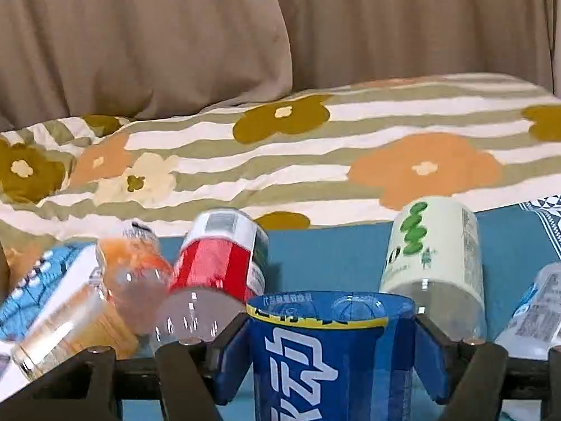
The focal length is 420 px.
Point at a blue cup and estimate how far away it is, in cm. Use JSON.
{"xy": [333, 355], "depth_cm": 10.8}
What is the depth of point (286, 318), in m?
0.110
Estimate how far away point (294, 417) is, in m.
0.113
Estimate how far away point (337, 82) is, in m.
1.336
